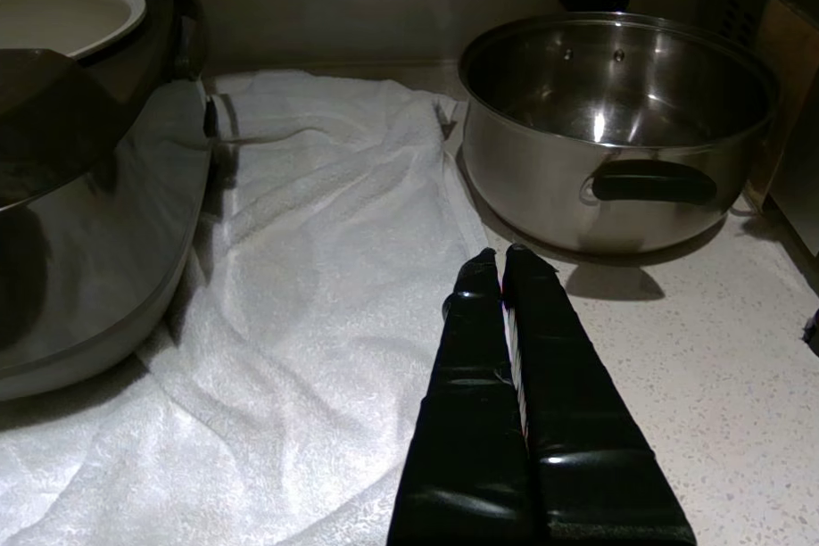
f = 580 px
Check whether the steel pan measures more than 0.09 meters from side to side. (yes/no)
yes
